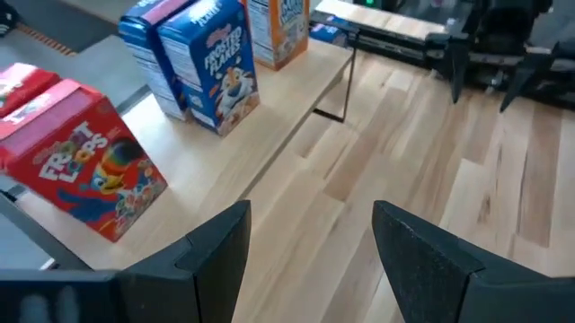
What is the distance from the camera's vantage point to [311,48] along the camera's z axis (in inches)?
16.78

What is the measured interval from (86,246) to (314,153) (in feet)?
1.12

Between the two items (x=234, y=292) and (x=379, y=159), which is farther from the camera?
(x=379, y=159)

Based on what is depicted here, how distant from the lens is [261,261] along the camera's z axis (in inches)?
15.62

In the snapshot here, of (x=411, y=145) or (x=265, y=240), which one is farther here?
(x=411, y=145)

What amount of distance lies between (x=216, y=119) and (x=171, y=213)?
0.10 metres

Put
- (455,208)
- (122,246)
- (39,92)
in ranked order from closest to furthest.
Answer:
1. (39,92)
2. (122,246)
3. (455,208)

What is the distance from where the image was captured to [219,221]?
0.09 m

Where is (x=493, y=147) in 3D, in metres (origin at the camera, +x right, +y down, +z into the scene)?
(0.347, -0.028, 0.490)

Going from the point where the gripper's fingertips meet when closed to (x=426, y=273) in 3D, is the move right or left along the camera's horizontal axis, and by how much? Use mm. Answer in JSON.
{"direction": "right", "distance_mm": 24}

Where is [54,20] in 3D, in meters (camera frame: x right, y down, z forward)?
(-2.097, -1.285, 2.570)

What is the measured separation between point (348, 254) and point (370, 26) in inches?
21.60

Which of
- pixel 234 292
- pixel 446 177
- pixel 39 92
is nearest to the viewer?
pixel 234 292

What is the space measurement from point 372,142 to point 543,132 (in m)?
0.30

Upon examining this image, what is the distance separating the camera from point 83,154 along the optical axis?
204 mm

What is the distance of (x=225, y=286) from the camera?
3.02 inches

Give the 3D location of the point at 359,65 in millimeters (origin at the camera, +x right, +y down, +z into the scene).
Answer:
(154, -215, 636)

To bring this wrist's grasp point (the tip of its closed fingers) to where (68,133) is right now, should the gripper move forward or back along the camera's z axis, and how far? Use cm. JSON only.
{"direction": "forward", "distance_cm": 8.0}

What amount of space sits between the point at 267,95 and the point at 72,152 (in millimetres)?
226

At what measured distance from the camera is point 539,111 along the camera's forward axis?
53.3 cm

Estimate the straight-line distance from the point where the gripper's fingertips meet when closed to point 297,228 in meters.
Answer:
0.32

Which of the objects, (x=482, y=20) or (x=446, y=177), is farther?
(x=446, y=177)

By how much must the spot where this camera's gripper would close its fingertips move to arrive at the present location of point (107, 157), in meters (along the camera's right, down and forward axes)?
(-0.150, -0.024, 0.112)

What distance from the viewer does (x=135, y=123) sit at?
35.1 cm

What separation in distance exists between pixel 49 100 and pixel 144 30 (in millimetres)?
101

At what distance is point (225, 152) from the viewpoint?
0.32 metres

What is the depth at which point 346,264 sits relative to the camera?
389mm
